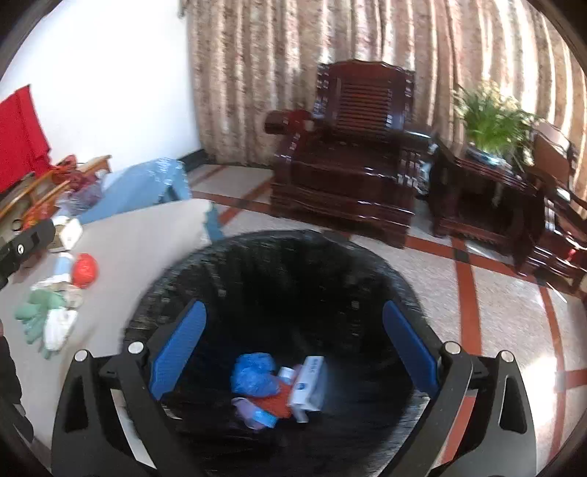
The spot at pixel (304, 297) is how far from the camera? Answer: I'd estimate 355 mm.
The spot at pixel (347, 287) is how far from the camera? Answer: I'd estimate 288 mm.
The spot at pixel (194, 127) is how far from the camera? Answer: I'd estimate 2219 mm.
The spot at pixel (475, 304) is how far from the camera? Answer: I'd estimate 736 mm.
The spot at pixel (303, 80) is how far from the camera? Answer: I'd estimate 1504 mm.
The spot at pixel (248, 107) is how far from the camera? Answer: I'd estimate 1821 mm.
